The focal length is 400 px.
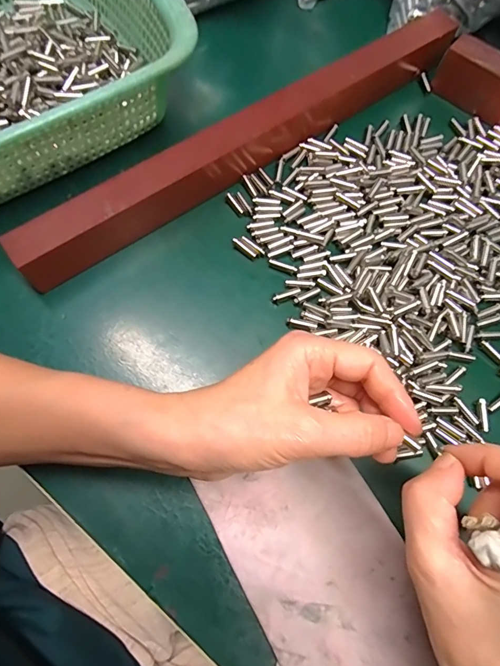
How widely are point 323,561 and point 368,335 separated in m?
0.14

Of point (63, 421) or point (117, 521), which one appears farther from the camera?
point (117, 521)

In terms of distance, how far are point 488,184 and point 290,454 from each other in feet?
0.94

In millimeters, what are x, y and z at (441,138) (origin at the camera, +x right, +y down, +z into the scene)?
(160, -163, 341)

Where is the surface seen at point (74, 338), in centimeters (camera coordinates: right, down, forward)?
(-11.6, 0.4, 26.3)

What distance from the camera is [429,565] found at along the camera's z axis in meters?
0.16

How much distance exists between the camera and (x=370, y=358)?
19.3 centimetres

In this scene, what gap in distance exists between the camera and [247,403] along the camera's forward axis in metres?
0.18

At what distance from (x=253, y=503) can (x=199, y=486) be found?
33 millimetres

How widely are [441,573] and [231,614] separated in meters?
0.12

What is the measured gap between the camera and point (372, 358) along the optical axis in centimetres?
19.3

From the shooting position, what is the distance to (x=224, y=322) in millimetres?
278

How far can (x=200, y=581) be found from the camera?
222 mm

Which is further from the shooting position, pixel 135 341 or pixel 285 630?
pixel 135 341

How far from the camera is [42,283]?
0.27 metres

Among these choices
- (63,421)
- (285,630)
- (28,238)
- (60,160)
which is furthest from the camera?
(60,160)

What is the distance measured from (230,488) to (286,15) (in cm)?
46.6

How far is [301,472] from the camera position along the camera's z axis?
0.802 feet

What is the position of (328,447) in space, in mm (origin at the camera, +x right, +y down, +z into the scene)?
(33, 48, 169)

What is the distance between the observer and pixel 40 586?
1.104 feet

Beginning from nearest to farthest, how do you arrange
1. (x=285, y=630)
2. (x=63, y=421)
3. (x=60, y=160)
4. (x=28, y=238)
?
(x=63, y=421) < (x=285, y=630) < (x=28, y=238) < (x=60, y=160)

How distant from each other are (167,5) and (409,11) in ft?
0.75
